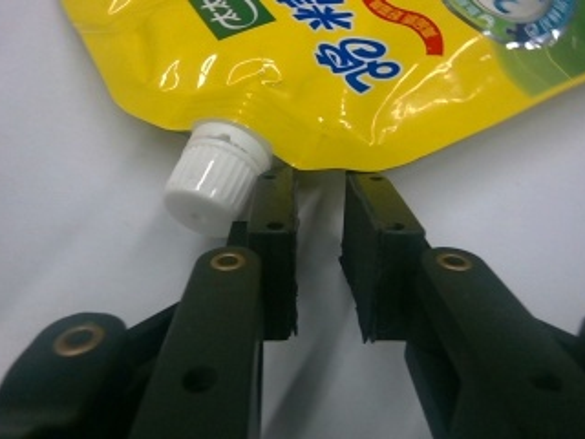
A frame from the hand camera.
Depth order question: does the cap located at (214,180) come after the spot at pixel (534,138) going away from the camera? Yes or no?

no

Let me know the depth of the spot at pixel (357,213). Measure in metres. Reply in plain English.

The spot at pixel (357,213) sits about 0.087 m away.

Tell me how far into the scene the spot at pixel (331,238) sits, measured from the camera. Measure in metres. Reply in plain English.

About 0.106 m from the camera.

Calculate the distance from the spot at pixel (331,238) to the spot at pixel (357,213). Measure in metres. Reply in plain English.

About 0.020 m apart.

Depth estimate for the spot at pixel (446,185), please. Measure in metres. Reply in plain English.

It's roughly 0.118 m from the lens.

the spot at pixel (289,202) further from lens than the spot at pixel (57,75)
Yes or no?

no

